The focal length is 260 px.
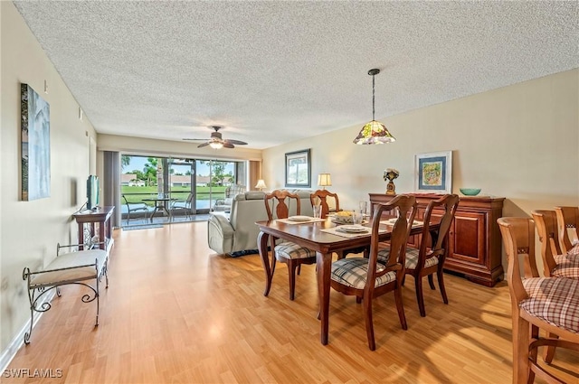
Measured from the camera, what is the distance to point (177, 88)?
3191 mm

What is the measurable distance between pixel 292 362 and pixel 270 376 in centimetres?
17

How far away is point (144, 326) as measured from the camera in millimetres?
1995

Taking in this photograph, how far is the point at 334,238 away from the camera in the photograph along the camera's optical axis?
6.22 ft

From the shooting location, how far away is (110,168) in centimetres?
630

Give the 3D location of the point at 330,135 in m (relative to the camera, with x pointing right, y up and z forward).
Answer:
(0.93, 1.26, 5.75)

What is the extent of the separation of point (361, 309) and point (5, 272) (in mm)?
2613

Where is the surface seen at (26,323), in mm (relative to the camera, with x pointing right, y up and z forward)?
(-1970, -983, 1913)

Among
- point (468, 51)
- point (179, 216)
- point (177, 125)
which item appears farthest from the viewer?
point (179, 216)

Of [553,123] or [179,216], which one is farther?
[179,216]

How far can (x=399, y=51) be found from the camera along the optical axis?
2289 millimetres

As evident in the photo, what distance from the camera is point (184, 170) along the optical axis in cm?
838

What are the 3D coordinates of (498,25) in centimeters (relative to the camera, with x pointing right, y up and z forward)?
(158, 125, 192)

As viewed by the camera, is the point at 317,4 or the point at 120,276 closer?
the point at 317,4

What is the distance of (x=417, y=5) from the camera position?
1719mm

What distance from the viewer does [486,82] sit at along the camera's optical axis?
298cm

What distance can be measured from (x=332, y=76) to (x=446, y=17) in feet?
3.92

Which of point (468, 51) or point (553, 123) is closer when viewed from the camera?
point (468, 51)

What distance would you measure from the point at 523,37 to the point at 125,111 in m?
5.14

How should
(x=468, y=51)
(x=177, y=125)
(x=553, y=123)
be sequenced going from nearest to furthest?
(x=468, y=51), (x=553, y=123), (x=177, y=125)

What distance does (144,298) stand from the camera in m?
2.48

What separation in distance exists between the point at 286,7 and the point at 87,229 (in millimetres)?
3840

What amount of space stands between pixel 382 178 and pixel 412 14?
10.2ft
